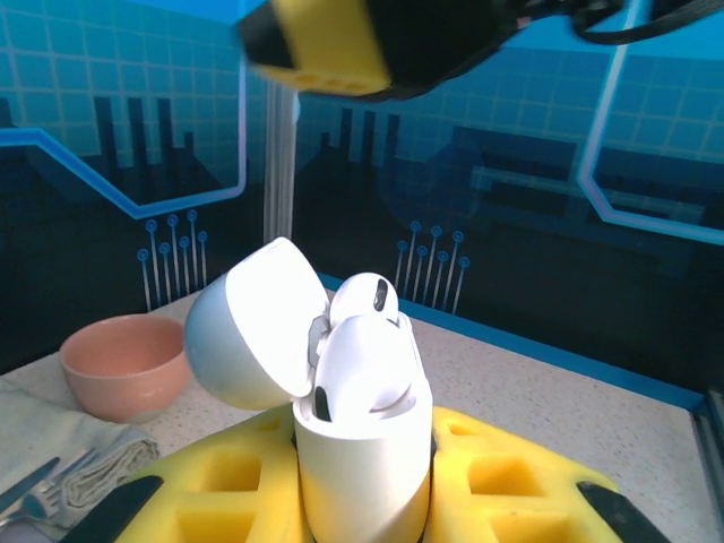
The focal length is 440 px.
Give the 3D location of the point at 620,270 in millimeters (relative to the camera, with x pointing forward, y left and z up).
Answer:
(608, -359, 0)

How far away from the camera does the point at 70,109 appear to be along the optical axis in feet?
1.603

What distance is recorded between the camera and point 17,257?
0.479 metres

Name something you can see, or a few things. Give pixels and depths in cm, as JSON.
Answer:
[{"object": "pink bowl", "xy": [122, 360], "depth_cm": 47.5}, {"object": "white charging case", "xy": [362, 464], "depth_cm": 5.8}, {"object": "lid", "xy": [243, 328], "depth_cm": 5.6}]

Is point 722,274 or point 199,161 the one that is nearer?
point 722,274

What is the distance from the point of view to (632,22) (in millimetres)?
478

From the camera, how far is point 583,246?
2.037 ft

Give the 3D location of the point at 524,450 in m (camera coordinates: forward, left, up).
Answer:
(0.068, -0.025, -0.028)

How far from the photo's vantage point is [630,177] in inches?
22.43

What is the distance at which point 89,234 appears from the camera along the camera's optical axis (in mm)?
544

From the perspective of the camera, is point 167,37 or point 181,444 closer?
point 181,444

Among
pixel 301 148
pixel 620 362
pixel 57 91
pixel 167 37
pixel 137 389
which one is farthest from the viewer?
pixel 301 148

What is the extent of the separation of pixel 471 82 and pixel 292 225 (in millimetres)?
409

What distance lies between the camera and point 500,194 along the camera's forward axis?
0.654m

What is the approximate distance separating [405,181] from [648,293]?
15.23 inches

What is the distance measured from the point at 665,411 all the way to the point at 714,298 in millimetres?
161

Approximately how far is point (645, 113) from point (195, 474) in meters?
0.650

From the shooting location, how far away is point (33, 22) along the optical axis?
0.439 metres
